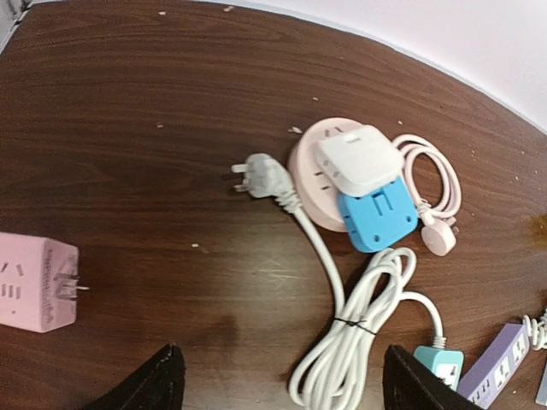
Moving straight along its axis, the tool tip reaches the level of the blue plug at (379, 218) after 13.5 cm.
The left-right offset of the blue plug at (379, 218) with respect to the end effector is 7.5 cm to the right.
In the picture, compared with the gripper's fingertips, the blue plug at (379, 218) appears higher.
